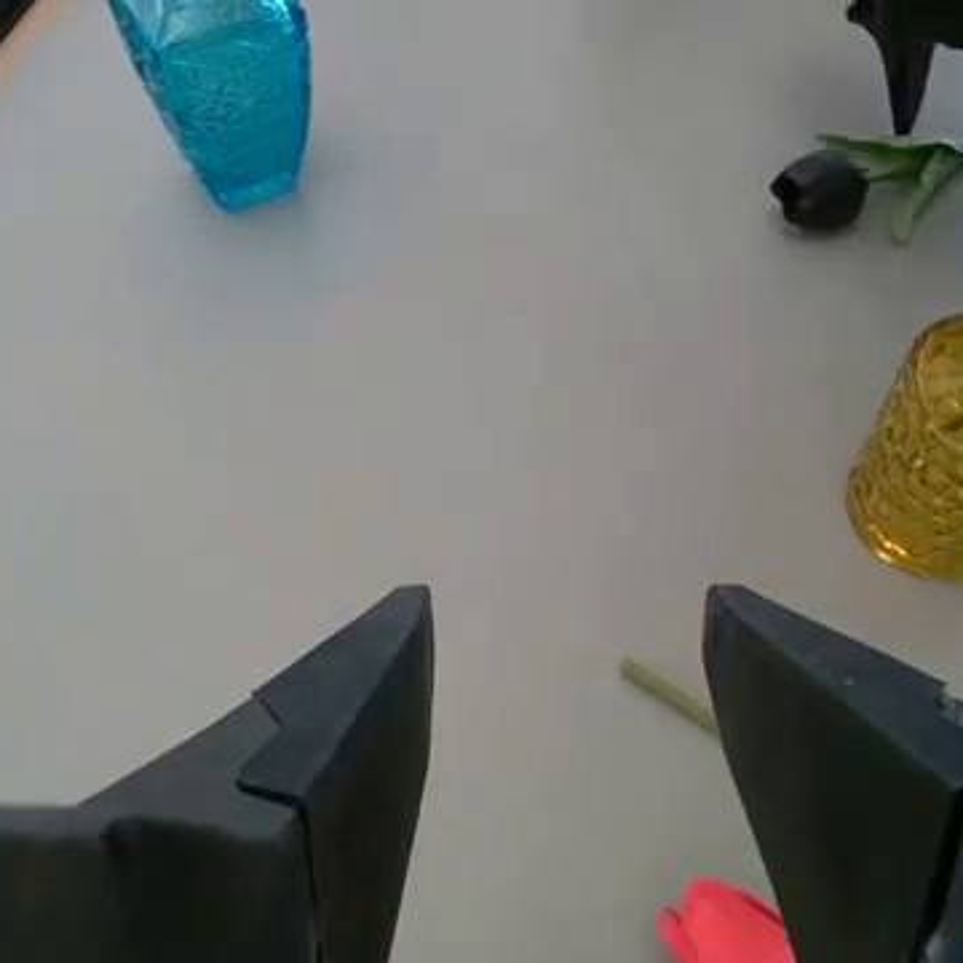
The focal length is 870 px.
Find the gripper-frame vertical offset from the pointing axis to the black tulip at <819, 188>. Up by 5.0 centimetres.
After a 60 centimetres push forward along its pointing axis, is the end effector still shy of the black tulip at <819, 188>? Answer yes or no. No.
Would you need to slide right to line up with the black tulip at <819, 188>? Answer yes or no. Yes.
